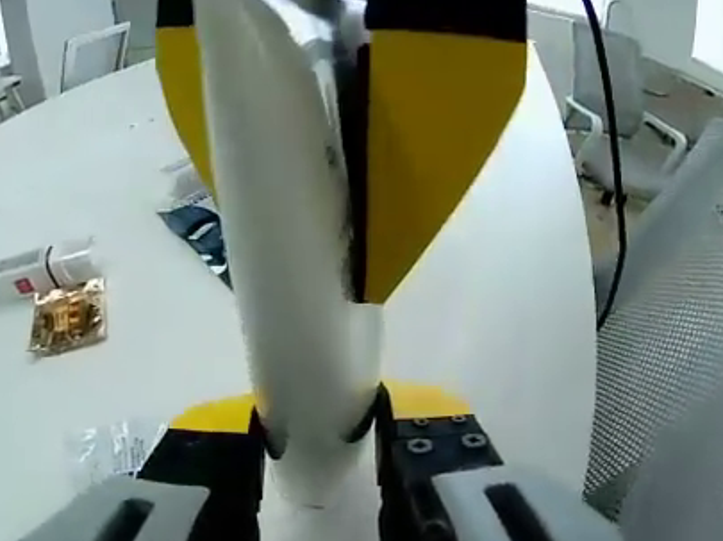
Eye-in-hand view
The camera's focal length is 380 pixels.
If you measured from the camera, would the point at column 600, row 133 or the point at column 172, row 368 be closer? The point at column 172, row 368.
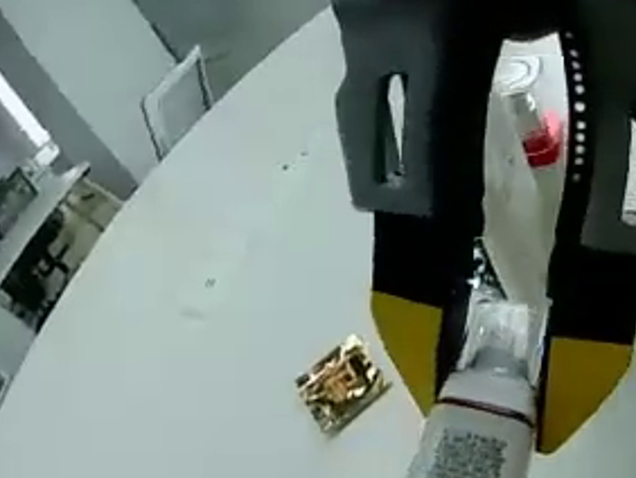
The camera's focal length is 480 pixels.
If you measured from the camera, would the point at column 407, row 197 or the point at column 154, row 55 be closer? The point at column 407, row 197.
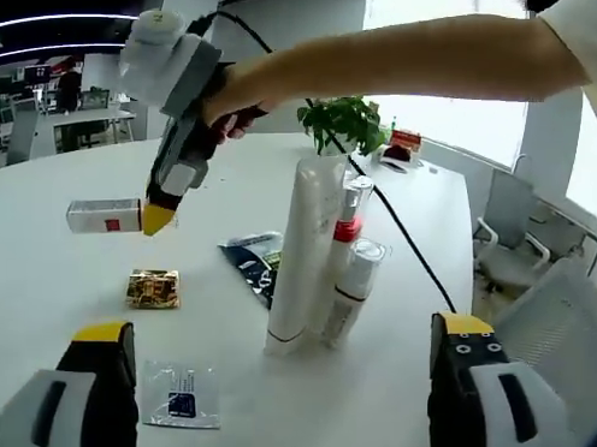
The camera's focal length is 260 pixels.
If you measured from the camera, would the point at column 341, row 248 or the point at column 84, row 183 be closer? The point at column 341, row 248.
